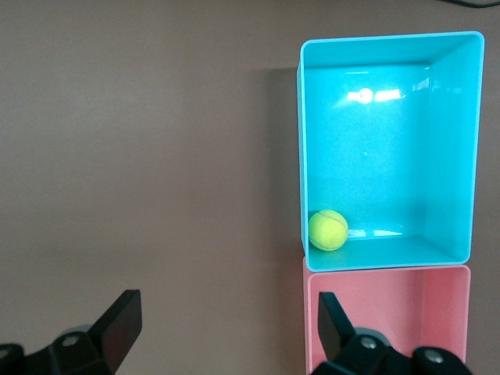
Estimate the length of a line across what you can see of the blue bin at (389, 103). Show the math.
True span ≈ 32.2 cm
Opposite edges: (390, 36), (396, 266)
Apparent span = √((396 - 390)² + (266 - 36)²) = 230 px
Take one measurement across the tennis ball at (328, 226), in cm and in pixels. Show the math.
True span ≈ 6.5 cm
Opposite edges: (328, 210), (328, 250)
Apparent span = 250 - 210 = 40 px
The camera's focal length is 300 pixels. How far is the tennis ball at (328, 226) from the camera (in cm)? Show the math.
Distance = focal length · true span / apparent span = 300 · 6.5 / 40 = 48.8 cm
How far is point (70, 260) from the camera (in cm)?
54.0
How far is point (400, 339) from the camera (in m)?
0.56
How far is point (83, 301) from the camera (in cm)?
55.2
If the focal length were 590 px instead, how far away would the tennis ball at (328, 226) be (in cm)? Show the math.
Distance = focal length · true span / apparent span = 590 · 6.5 / 40 = 95.9 cm
